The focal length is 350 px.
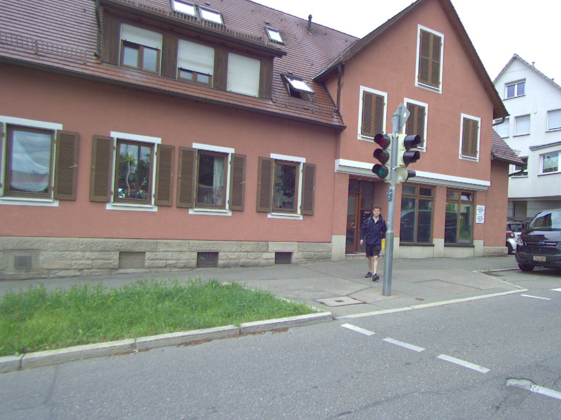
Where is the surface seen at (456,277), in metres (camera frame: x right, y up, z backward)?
(4.22, -1.54, -8.25)

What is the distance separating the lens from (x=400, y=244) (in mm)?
12498

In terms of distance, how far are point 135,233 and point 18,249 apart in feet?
7.66

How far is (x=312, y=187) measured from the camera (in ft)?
35.9

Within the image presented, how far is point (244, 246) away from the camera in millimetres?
9948

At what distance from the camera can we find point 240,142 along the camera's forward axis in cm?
996

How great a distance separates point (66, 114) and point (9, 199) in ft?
7.00

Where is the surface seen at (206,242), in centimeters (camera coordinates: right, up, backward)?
(-197, -84, -954)

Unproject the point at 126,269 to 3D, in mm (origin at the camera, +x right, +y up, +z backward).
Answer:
(-3679, -1364, -8602)

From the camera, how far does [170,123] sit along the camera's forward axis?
9173 mm

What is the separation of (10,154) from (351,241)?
9.92 m

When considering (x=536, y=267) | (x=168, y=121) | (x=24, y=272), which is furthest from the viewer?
(x=536, y=267)

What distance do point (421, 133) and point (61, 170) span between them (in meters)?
11.1

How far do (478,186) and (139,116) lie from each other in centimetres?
1283

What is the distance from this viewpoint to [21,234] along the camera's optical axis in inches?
309

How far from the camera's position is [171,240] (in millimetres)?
9160

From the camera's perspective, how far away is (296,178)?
10.8 meters

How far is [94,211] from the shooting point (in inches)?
333

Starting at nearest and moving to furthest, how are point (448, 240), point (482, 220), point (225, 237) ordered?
1. point (225, 237)
2. point (448, 240)
3. point (482, 220)

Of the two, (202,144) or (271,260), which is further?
(271,260)

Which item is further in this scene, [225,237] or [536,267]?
[536,267]

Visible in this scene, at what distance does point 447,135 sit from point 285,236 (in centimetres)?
754

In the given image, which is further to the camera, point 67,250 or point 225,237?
point 225,237
